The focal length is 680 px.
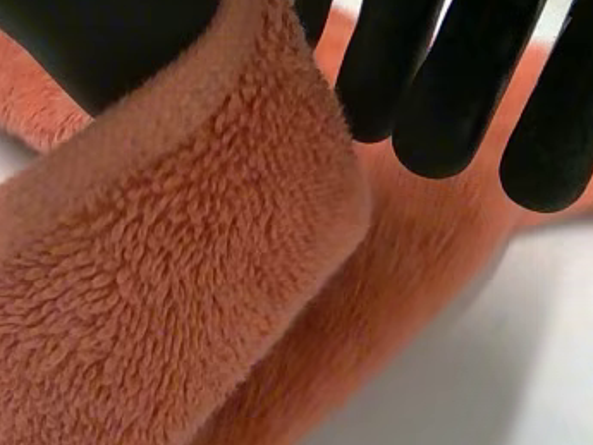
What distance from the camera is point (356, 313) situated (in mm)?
180

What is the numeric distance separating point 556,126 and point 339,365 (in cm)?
8.4

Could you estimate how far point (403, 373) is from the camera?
0.18 meters

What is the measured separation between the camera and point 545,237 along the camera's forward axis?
23.9cm

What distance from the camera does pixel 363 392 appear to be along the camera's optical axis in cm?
16.9

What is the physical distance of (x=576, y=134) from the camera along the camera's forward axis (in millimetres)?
111

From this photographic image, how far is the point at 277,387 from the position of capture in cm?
16.1

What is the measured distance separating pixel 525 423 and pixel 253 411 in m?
0.07

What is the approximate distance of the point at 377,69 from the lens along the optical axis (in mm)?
138

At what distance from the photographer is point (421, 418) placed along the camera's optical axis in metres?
0.17

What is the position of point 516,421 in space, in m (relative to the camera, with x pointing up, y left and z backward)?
(-0.051, -0.056, -0.171)

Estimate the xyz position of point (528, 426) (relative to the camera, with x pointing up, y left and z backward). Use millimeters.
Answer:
(-52, -59, -171)

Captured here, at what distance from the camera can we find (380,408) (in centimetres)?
16.7

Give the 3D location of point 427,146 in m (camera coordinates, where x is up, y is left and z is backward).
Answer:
(0.014, -0.024, -0.123)
